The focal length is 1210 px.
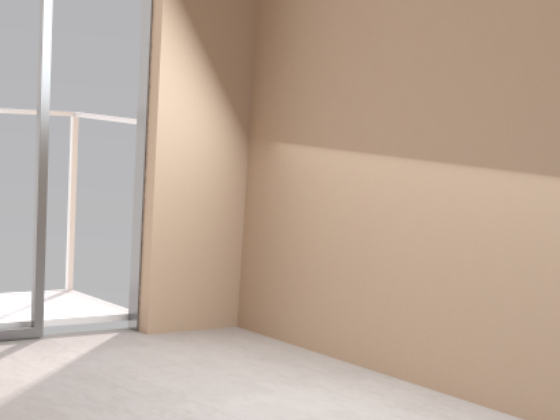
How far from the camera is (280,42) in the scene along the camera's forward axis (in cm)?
628

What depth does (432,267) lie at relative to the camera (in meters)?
5.45

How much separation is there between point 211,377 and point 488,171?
1.52 metres

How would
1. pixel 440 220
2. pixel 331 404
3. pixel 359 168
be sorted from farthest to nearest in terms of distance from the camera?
pixel 359 168
pixel 440 220
pixel 331 404

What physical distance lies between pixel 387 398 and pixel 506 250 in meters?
0.82

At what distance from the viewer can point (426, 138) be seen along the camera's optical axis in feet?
18.0

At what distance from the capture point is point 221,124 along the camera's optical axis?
6376mm

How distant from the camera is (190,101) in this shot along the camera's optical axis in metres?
6.24

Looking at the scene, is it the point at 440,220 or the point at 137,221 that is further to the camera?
the point at 137,221

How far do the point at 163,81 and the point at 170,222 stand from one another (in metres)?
0.71

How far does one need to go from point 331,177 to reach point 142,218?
3.31ft

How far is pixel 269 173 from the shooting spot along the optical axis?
6360 mm

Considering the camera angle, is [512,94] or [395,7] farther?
[395,7]

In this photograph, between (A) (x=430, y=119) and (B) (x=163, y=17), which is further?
(B) (x=163, y=17)

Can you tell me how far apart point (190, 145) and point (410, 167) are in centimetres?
128

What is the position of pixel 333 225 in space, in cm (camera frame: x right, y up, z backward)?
(27, -8, -597)

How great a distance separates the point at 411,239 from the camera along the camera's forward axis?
555 centimetres

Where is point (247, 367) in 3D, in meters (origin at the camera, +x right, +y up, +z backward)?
(-0.15, -0.74, -5.64)

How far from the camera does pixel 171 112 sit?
20.2ft

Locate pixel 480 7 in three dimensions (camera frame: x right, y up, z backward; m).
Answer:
(0.85, 0.85, -5.23)

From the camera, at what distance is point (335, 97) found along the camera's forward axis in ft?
19.5

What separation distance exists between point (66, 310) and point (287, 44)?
1.79m

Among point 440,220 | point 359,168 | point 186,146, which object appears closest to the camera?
point 440,220
